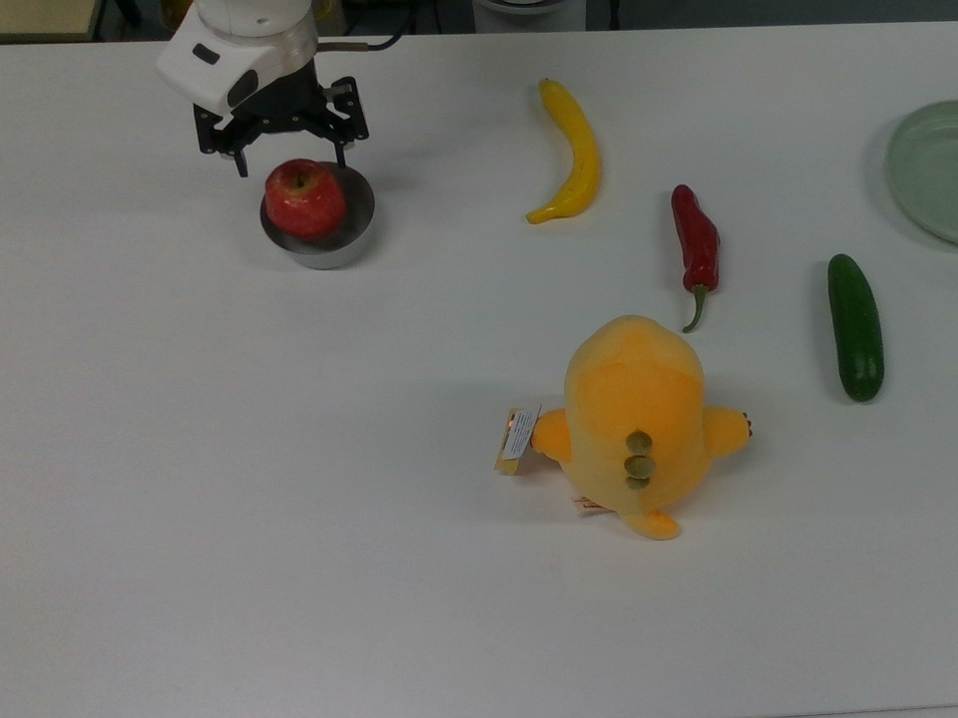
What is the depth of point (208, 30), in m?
0.680
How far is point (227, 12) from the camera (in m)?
0.658
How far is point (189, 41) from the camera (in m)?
0.680
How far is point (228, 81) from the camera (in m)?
0.676
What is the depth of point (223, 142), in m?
0.824
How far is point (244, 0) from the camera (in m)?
0.646
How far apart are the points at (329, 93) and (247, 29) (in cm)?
14.1
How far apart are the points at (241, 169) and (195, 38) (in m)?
0.191
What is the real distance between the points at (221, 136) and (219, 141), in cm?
0.6
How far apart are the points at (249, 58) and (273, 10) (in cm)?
4.2
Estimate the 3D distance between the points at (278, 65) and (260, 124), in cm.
10.9
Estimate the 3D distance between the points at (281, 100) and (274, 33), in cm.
8.3
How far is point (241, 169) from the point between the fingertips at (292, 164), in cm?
5.0
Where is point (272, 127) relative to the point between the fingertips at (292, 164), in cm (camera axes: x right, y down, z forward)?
0.6, -1.9, -7.0
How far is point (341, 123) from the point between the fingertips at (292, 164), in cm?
7.3
